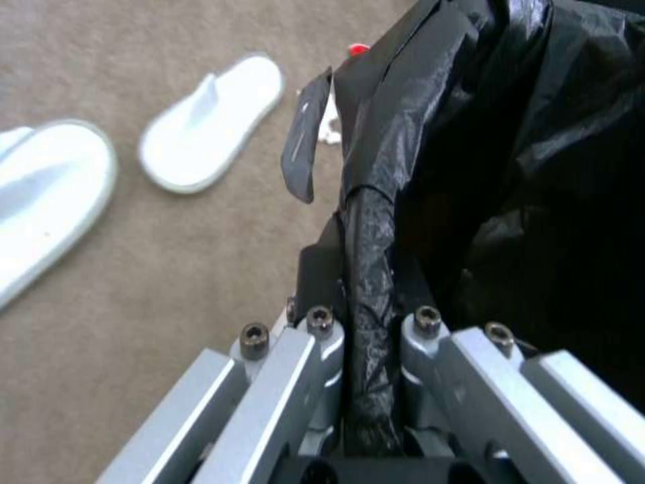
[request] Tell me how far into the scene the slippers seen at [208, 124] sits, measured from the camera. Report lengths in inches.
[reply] The camera is 18.0 in from the slippers seen at [208, 124].
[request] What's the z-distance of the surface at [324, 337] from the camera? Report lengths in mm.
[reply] Roughly 90 mm.
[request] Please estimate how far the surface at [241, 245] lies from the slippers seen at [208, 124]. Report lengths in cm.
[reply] approx 13.6 cm
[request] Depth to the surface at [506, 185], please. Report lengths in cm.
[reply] It's about 17.9 cm away.
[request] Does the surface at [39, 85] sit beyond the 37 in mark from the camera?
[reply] no
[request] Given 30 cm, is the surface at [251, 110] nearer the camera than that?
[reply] no
